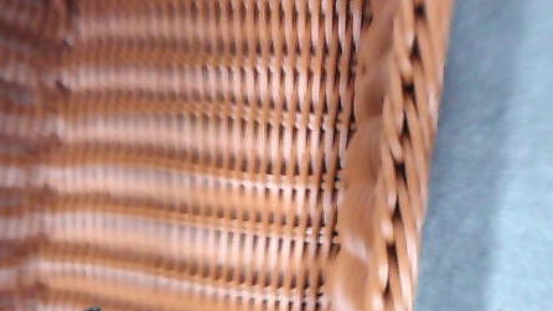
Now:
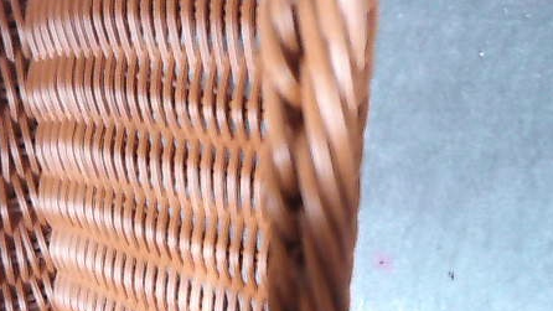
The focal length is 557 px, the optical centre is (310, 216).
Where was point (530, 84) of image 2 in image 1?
out of view
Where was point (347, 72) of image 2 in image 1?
moved
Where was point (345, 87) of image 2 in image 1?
moved
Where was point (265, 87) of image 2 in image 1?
moved
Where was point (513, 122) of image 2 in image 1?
out of view
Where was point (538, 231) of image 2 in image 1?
out of view
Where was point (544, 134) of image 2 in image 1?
out of view
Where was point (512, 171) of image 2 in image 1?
out of view
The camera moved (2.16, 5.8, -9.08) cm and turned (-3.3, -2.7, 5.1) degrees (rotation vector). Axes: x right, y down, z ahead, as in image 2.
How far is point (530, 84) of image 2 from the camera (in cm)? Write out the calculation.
Match in image 1: out of view, so can't triangulate
Depth ~ 27.6 cm
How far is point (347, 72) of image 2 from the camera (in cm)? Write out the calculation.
Match in image 1: it moved, so can't triangulate
Depth ~ 8.6 cm
